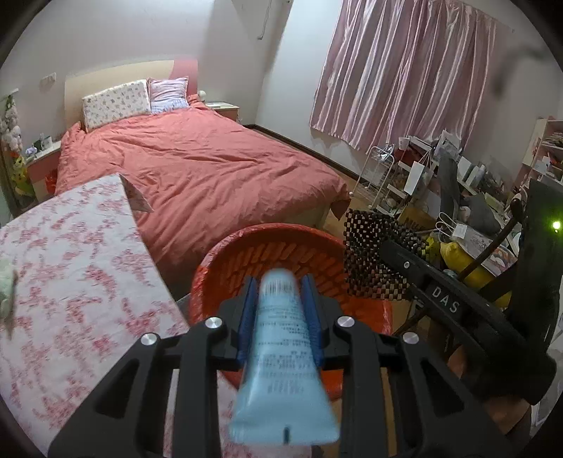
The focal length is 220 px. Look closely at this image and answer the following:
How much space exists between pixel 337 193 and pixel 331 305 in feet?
3.680

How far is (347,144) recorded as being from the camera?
7.393ft

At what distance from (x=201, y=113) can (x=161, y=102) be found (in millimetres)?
455

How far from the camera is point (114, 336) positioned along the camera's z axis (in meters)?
0.156

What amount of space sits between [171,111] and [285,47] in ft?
5.859

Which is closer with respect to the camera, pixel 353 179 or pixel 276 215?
pixel 276 215

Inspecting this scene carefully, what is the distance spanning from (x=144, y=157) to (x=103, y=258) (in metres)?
0.969

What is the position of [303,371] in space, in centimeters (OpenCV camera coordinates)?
(0.8, 4.9, 6.4)

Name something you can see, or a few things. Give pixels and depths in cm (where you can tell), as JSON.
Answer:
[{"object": "salmon duvet", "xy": [204, 166], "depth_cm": 96.1}, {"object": "red-lined round bin", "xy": [369, 310], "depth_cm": 29.1}, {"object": "pink floral cloth", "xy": [70, 268]}, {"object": "light blue squeeze tube", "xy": [282, 349], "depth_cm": 7.5}]

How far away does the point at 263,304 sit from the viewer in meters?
0.106

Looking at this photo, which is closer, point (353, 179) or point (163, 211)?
point (163, 211)

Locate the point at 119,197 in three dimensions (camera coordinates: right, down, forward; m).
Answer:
(-0.294, -0.060, 0.310)

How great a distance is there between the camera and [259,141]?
132.9 centimetres

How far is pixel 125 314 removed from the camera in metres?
0.179

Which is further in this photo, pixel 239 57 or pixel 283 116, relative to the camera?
pixel 283 116

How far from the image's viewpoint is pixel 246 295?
10.0cm

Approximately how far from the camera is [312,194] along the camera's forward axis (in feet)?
3.256

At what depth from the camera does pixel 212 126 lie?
142.4 cm
